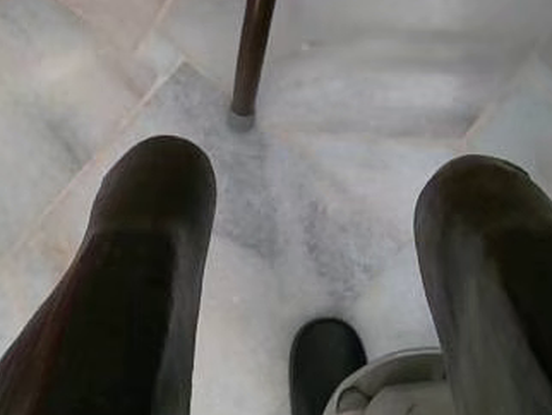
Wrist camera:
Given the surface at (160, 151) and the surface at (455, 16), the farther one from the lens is the surface at (455, 16).
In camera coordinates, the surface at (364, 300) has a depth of 25.6 inches.
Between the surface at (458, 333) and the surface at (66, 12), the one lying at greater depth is the surface at (66, 12).
